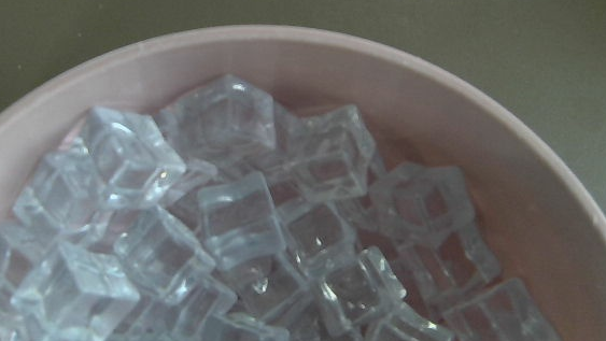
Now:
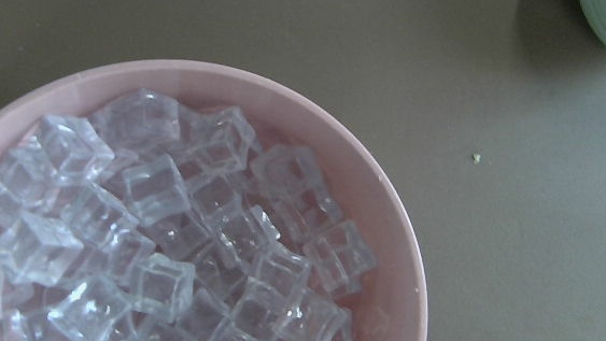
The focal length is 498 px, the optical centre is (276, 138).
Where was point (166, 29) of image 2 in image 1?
[254, 19]
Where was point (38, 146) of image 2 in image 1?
[84, 152]
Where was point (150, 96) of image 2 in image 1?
[237, 86]
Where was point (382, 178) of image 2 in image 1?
[596, 214]
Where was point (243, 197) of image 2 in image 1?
[356, 235]
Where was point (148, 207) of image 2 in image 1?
[228, 243]
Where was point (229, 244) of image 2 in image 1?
[334, 298]
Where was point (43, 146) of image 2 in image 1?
[90, 152]
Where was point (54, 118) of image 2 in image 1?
[107, 113]
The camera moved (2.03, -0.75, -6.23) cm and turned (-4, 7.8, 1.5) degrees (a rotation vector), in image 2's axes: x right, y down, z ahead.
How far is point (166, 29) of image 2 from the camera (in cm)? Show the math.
Same point in image 1: (254, 19)
Lens distortion: small
Corrected for the turn = (254, 19) rotated by (4, -7.8, -1.5) degrees = (180, -19)
Shift in y = -19 - 29 = -48 px
Pixels from centre = -19 - 138 = -157 px
Depth = (focal length * move down - pixels from centre * move ahead) / shift = (498 * (-0.75) - (-157) * (-6.23)) / (-48) = (-373.5 - 978.11) / (-48) = -1351.61 / (-48) = 28.2 cm
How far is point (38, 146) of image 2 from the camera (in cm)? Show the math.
Same point in image 1: (84, 152)
Lens distortion: small
Corrected for the turn = (84, 152) rotated by (4, -7.8, -1.5) degrees = (1, 123)
Shift in x = 1 - 38 = -37 px
Pixels from centre = 1 - 276 = -275 px
Depth = (focal length * move right - pixels from centre * move ahead) / shift = (498 * 2.03 - (-275) * (-6.23)) / (-37) = (1010.94 - 1713.25) / (-37) = -702.31 / (-37) = 19.0 cm
